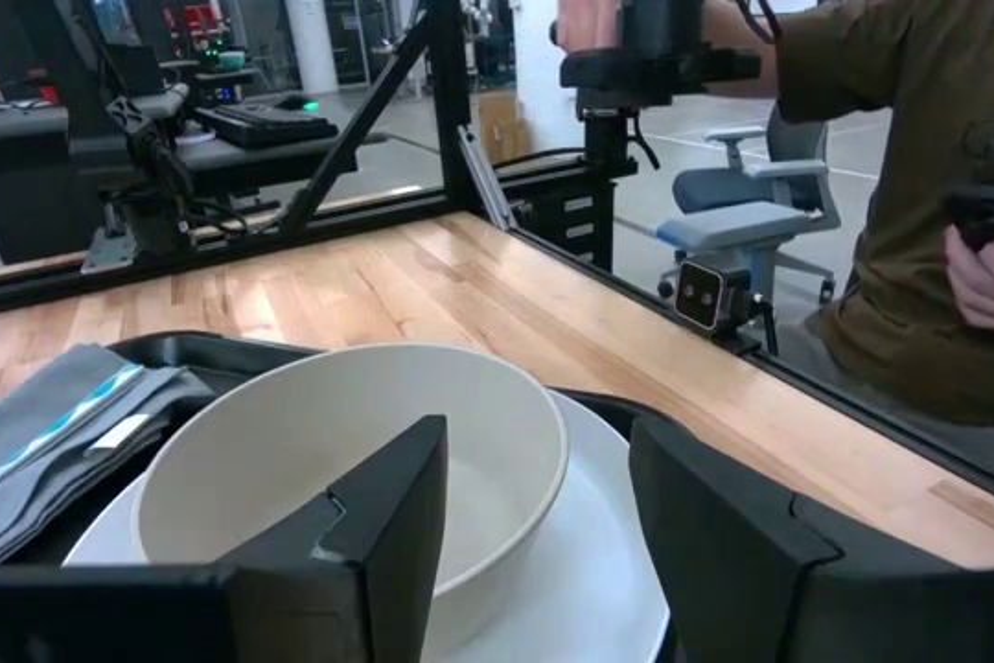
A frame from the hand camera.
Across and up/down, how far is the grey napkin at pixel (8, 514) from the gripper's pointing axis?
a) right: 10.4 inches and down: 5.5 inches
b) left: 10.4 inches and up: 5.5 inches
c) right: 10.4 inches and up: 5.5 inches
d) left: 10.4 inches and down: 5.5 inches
d
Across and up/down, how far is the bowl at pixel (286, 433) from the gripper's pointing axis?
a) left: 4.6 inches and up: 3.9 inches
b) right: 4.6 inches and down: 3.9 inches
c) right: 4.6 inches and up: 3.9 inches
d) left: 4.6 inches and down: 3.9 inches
d
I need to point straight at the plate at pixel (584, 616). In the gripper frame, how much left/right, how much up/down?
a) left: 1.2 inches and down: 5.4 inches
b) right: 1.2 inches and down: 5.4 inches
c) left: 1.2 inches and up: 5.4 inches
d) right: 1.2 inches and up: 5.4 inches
b
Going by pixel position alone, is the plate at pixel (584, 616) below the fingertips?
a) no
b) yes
b
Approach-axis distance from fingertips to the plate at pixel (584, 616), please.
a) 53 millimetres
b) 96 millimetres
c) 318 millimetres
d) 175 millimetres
b
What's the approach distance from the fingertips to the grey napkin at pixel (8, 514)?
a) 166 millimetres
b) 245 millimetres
a
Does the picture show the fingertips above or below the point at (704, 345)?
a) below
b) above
a
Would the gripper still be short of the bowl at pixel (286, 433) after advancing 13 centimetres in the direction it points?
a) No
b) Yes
b
